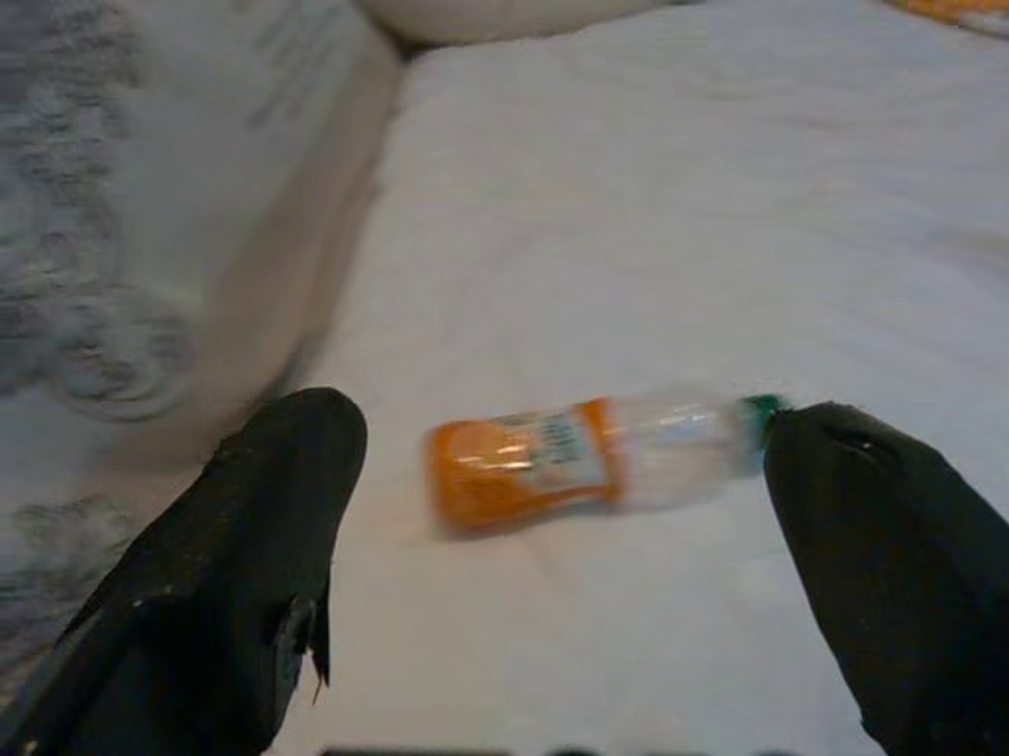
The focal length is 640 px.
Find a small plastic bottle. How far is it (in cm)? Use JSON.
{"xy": [593, 457], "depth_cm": 31.6}
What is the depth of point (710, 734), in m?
0.27
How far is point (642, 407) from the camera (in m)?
0.39
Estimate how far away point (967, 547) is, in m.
0.06
